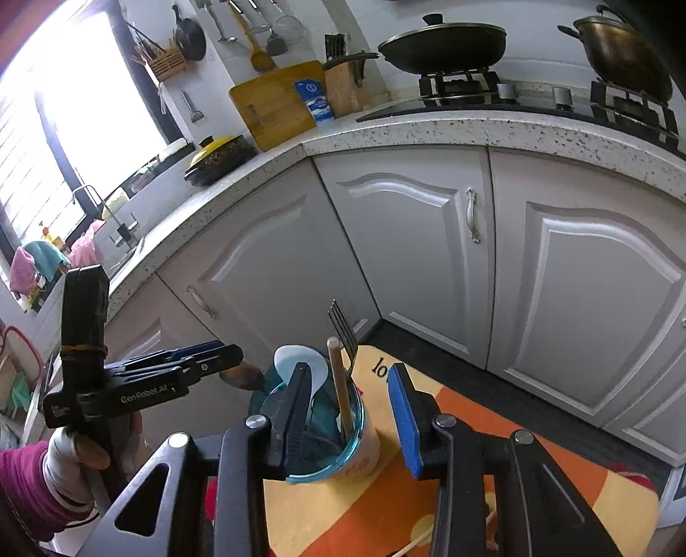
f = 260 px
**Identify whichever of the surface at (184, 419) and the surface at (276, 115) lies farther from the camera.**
the surface at (276, 115)

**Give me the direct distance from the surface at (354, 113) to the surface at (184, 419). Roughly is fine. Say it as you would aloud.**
one hundred thirteen centimetres

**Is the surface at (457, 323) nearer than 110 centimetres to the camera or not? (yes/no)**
yes

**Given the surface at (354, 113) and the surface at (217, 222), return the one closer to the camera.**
the surface at (217, 222)

